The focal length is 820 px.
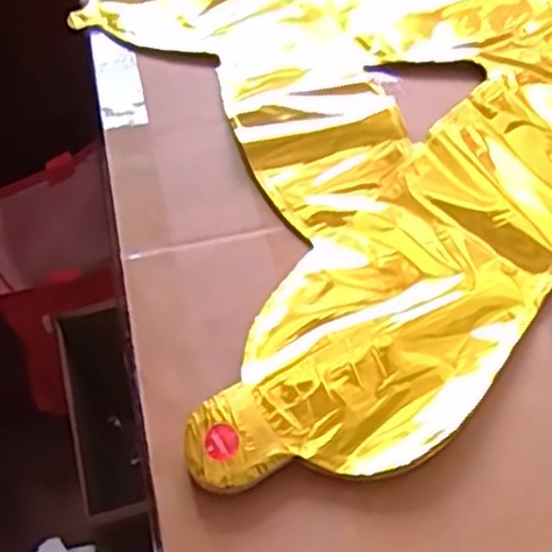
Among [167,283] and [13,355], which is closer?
[167,283]

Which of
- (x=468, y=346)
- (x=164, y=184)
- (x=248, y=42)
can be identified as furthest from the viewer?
(x=248, y=42)

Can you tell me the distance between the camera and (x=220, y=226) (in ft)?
1.47

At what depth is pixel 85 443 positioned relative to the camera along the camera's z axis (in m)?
1.01

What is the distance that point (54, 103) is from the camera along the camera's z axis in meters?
1.08

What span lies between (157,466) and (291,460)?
0.06 meters

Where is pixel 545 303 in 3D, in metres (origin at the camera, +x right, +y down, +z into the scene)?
(0.136, 0.013, 0.416)

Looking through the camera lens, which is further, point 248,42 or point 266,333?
point 248,42

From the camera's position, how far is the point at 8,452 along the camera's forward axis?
1456mm

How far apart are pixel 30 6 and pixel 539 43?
0.59 m

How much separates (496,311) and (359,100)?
16.4 cm

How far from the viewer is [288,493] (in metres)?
0.37

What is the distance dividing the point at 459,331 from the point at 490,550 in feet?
0.33

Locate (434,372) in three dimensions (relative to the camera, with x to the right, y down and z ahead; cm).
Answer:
(7.5, 4.5, 39.2)

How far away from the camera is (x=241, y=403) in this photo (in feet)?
1.23

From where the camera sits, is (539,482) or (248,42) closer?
(539,482)

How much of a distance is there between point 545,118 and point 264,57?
0.19m

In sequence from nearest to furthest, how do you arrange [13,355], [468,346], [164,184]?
1. [468,346]
2. [164,184]
3. [13,355]

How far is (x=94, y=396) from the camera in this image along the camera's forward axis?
0.99 m

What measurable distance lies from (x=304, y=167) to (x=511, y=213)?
11.9cm

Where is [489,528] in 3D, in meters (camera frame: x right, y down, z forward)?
(0.090, 0.105, 0.357)

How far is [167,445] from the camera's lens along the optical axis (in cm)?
38.1

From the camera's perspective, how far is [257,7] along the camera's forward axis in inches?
22.26
